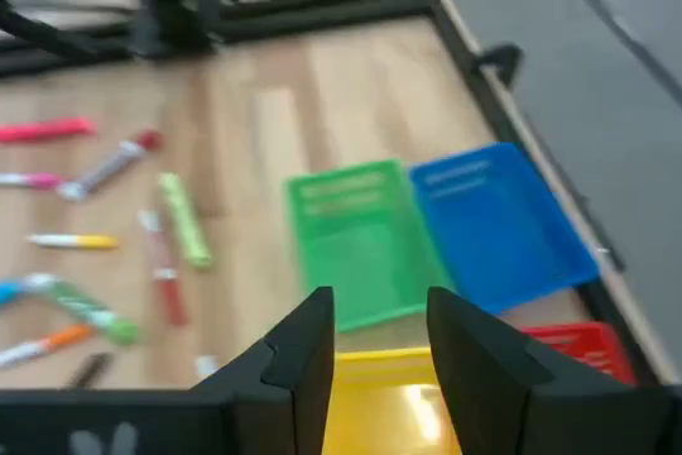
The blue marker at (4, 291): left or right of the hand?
left
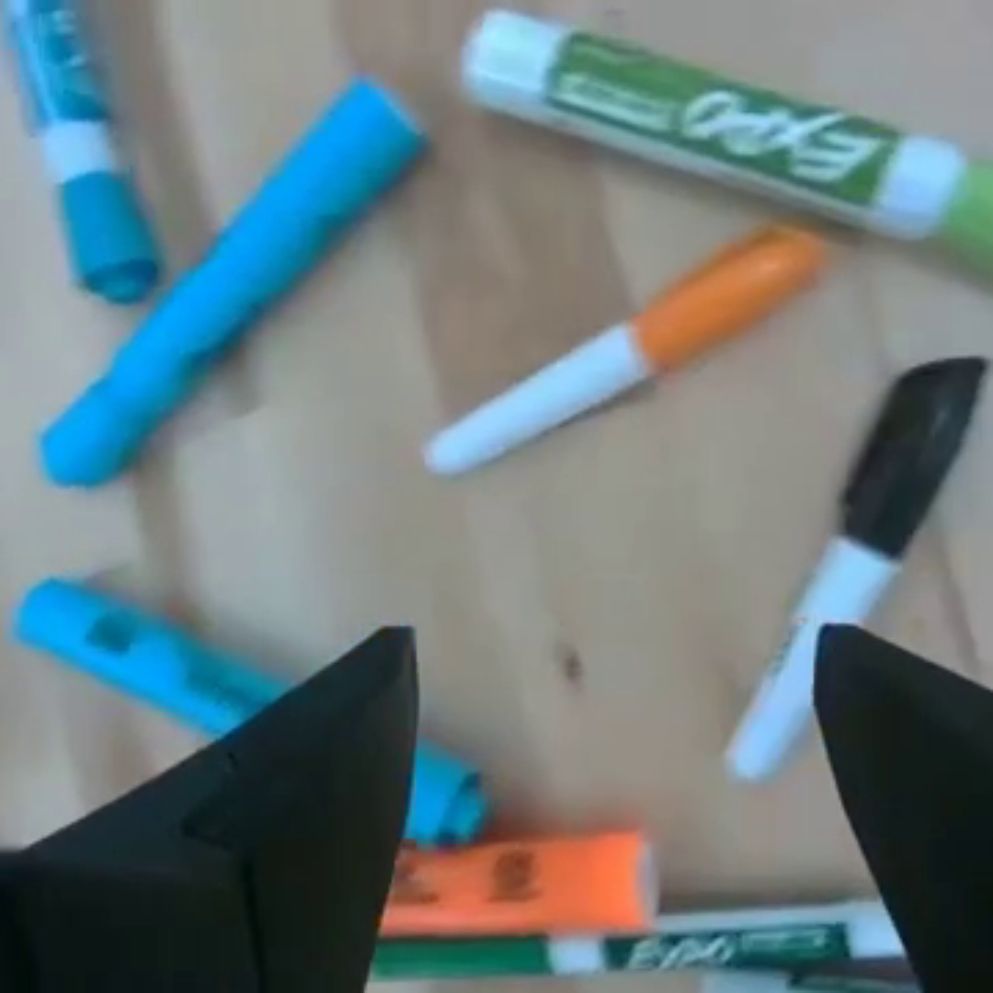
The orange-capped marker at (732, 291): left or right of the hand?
right
